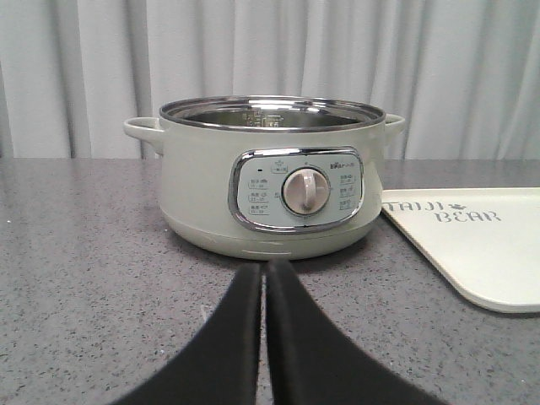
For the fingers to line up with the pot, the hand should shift 12mm right.
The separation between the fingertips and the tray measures 425mm.
